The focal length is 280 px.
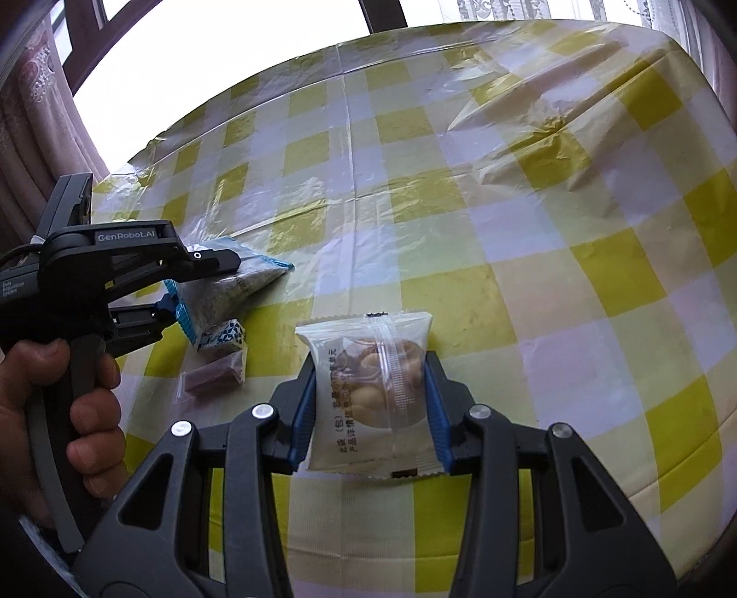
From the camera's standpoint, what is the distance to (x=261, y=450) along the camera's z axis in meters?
0.06

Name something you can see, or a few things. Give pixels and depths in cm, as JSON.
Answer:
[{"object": "yellow-and-white checked plastic cloth", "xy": [507, 230], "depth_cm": 16.8}, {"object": "small blue-and-white sweet", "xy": [221, 338], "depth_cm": 15.8}]

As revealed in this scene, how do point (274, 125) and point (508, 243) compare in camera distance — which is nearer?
point (508, 243)

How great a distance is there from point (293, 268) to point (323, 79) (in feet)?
1.00

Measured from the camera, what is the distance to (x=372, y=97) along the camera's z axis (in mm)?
287

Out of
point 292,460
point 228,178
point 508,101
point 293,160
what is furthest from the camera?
point 228,178

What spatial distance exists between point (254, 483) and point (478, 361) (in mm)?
106

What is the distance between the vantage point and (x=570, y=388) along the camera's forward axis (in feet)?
0.32

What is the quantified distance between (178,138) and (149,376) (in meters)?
0.43

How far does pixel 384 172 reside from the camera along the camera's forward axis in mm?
239

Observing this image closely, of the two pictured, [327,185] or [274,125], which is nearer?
[327,185]

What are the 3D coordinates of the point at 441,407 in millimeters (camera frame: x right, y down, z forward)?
(21, 37, 81)

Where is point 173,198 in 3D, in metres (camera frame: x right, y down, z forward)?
(-0.301, -0.133, 0.336)

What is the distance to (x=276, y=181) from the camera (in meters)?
0.28

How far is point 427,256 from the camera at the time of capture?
17.3 cm

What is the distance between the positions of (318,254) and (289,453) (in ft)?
0.51

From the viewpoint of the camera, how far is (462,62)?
10.32 inches

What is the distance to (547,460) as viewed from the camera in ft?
0.19
